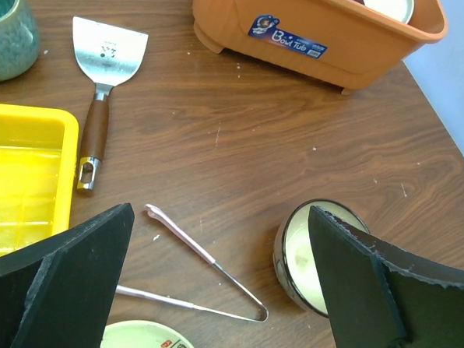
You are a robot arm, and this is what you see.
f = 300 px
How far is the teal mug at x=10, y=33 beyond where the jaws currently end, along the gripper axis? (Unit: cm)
21.8

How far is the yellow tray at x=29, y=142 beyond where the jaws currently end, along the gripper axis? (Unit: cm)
14.7

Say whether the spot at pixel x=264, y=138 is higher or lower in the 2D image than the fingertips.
Higher.

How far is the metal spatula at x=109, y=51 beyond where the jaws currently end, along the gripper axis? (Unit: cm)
28.8

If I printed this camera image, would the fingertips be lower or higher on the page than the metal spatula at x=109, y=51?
Lower.

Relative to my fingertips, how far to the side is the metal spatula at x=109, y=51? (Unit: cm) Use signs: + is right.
-15.4

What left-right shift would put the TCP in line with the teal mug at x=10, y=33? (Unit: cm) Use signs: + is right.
-21.6

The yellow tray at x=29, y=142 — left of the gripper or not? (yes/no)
Yes.

